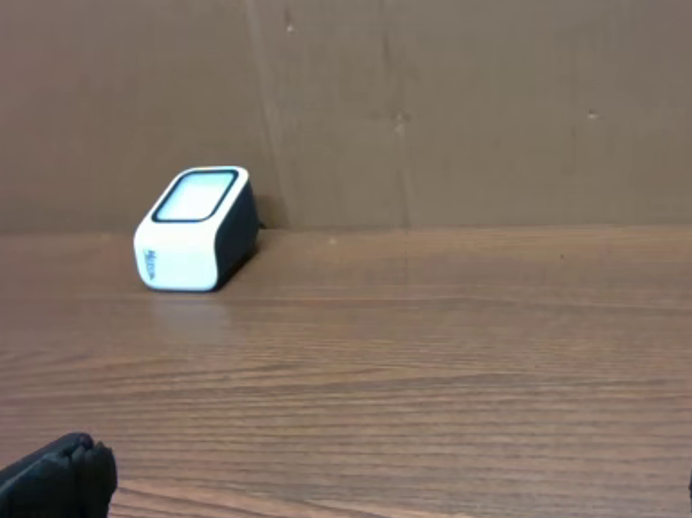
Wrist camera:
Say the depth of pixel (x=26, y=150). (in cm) The camera is 79.4 cm from pixel (x=26, y=150).
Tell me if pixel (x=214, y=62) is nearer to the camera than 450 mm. Nope.
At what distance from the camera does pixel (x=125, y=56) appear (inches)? Pixel (x=125, y=56) sits about 26.8 in away.
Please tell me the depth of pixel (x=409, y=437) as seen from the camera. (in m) Around 0.357 m.
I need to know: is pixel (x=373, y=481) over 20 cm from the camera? Yep.
